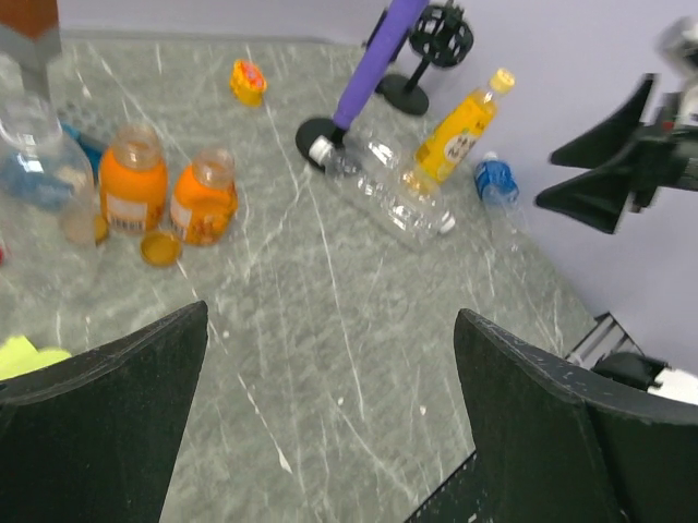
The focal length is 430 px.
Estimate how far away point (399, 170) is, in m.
0.639
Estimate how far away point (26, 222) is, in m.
0.298
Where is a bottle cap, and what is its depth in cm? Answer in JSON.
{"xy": [160, 247], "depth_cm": 46.1}
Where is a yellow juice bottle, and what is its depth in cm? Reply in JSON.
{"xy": [449, 144], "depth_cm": 62.1}
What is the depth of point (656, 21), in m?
0.591
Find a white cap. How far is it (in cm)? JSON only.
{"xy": [321, 147], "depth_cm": 59.8}
